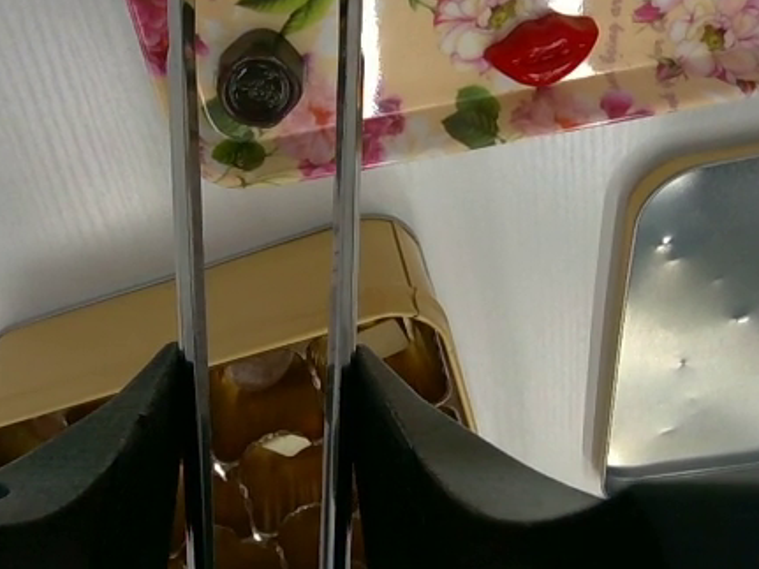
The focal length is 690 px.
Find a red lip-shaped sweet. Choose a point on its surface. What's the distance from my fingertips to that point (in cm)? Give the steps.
Where the fingertips would meet: pixel (266, 361), depth: about 14.9 cm
Red lip-shaped sweet: pixel (545, 48), depth: about 20.7 cm
Forward = object depth - fingertip depth = 20.7 - 14.9 = 5.8 cm
Right of the fingertips: about 8.3 cm
Down from the fingertips: about -8.7 cm
Straight-line distance = sqrt(forward^2 + right^2 + down^2) = sqrt(5.8^2 + 8.3^2 + (-8.7)^2) = 13.3 cm
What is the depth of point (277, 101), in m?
0.211
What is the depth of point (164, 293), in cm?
25.9
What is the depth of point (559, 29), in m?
0.207
